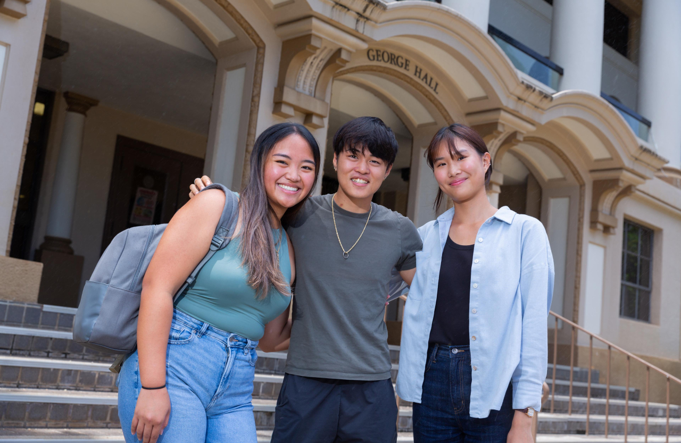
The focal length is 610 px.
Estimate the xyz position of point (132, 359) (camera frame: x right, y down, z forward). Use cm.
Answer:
(-59, 39, 172)

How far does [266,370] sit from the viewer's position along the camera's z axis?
5055 millimetres

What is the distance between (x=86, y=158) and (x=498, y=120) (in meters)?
6.39

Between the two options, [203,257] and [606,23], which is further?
[606,23]

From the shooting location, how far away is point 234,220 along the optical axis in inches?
71.9

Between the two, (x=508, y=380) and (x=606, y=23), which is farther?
(x=606, y=23)

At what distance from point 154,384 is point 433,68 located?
6835 millimetres

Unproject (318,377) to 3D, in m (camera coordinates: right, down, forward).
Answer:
(-0.07, 0.53, 2.08)

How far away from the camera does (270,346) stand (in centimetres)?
225

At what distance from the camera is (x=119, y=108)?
973cm

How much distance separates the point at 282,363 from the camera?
512 centimetres

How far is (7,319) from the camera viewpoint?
4.50 m

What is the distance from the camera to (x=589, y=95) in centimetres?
859

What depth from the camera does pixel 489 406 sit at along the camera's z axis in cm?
200

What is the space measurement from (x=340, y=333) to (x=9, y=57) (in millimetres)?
4222

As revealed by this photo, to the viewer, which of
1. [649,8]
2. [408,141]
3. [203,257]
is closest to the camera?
[203,257]

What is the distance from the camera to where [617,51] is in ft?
45.8

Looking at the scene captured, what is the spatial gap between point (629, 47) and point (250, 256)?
1502cm

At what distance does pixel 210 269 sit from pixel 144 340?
0.26m

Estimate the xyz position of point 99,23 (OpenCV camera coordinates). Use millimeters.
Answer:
(-2650, -2184, 6707)

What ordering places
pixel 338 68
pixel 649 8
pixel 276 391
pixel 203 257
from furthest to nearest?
pixel 649 8, pixel 338 68, pixel 276 391, pixel 203 257

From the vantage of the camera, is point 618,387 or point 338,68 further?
point 618,387

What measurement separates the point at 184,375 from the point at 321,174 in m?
5.91
